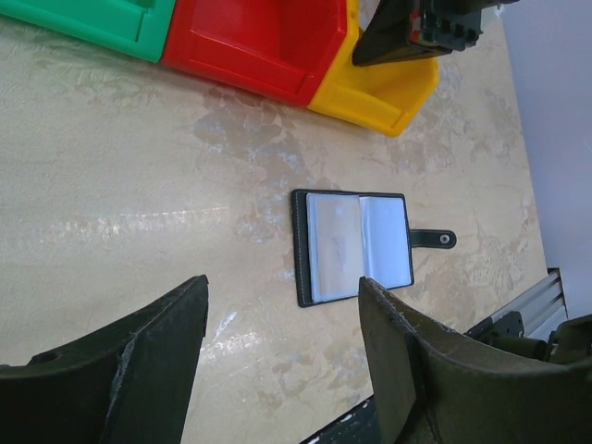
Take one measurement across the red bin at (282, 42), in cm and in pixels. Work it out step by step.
True span ≈ 12.6 cm
Edge pixels: (164, 53), (336, 53)
Apparent span = 336 - 164 = 172 px
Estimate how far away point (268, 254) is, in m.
0.300
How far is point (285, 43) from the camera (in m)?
0.319
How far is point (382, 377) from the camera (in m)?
0.107
